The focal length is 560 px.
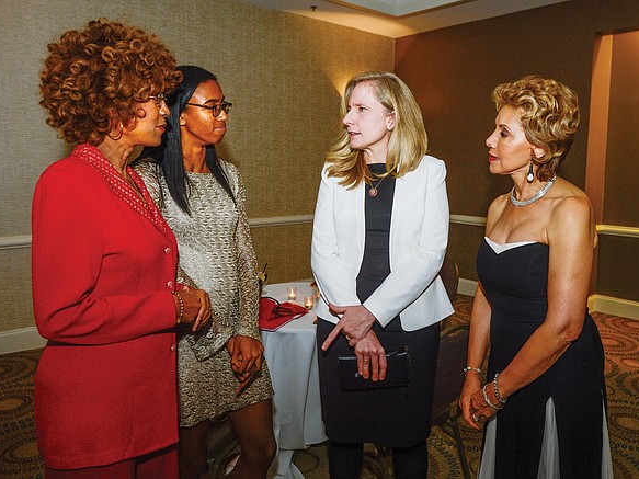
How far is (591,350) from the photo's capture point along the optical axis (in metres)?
1.72

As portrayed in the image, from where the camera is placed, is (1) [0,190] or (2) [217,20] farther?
(2) [217,20]

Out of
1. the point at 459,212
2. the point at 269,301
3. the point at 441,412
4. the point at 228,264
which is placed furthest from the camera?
the point at 459,212

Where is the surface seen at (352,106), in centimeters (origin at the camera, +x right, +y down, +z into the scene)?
(13, -50, 211)

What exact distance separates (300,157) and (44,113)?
272 cm

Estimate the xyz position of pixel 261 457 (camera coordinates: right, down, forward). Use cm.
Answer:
(-22, 83, 212)

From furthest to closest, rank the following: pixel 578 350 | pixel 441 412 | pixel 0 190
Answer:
pixel 0 190 > pixel 441 412 > pixel 578 350

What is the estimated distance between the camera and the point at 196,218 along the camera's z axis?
1967 mm

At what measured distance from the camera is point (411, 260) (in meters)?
2.01

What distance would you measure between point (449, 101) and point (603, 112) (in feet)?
5.65

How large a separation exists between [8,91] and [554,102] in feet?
13.8

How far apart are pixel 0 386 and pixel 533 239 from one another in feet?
12.6

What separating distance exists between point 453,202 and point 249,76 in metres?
2.85

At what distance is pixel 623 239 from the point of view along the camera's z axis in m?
5.64

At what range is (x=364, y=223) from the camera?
207 cm

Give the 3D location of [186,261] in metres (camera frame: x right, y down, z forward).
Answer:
(-0.46, 0.08, 1.94)

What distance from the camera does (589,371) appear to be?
1717 millimetres

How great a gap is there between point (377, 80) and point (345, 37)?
16.1 ft

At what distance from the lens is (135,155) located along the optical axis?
514 centimetres

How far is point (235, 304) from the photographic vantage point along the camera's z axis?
2.08m

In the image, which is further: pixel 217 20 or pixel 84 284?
pixel 217 20

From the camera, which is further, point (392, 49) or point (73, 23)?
point (392, 49)

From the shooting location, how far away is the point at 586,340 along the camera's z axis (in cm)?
172
